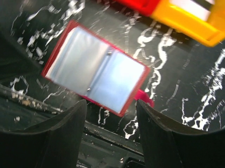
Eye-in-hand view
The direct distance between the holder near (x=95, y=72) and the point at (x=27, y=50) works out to 4.5 inches.
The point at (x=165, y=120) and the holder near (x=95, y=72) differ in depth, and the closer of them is the point at (x=165, y=120).
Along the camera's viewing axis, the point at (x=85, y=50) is 8.7 inches out.
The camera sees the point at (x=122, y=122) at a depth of 10.3 inches.
